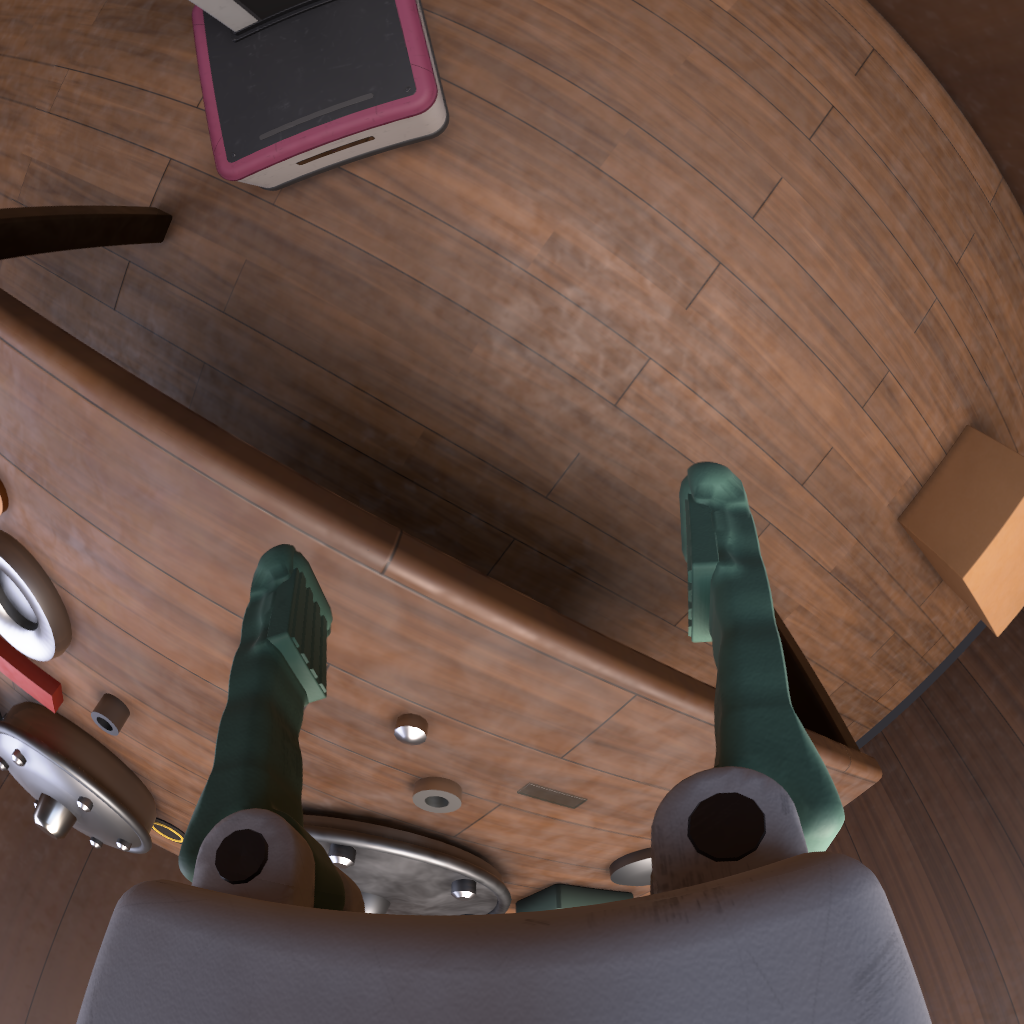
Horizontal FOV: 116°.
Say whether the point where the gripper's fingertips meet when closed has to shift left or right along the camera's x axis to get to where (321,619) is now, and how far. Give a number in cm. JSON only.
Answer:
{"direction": "left", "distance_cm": 4.8}

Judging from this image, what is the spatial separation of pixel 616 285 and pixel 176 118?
1.064m

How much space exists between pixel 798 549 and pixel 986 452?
65.6cm

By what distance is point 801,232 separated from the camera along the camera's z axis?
855 millimetres

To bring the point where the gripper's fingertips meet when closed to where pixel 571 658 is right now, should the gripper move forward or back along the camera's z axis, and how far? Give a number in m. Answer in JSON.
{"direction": "forward", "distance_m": 0.285}

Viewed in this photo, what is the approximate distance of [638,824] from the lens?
0.577 metres

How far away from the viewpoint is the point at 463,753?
1.588 ft

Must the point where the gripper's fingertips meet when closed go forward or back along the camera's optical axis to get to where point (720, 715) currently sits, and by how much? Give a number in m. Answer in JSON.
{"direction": "back", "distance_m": 0.066}

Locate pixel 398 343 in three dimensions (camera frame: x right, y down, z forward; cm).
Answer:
(-23.3, -34.6, 98.0)

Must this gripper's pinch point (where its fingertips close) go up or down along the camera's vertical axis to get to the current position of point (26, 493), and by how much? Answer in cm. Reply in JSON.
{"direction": "up", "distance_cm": 2.8}

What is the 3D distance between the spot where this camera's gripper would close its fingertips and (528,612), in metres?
0.290

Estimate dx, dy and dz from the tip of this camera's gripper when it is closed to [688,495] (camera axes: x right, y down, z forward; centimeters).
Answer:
(4.8, -1.4, -1.9)

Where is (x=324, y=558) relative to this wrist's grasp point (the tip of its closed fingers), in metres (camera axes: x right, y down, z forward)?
(-0.139, 0.026, 0.233)

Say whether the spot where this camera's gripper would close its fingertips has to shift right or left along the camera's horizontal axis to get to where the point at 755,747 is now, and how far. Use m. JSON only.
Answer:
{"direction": "right", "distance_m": 0.038}

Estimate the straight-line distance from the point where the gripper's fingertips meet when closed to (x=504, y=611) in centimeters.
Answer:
27.6

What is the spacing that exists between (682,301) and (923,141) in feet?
2.790

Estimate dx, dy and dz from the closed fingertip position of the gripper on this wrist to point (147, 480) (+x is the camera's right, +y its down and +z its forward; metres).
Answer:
(-0.289, -0.035, 0.199)

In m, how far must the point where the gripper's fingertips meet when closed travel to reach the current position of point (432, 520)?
1.054

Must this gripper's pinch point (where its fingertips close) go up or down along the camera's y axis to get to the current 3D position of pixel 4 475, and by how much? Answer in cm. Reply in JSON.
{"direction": "up", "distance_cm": 4.7}

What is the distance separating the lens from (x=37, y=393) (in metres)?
0.292
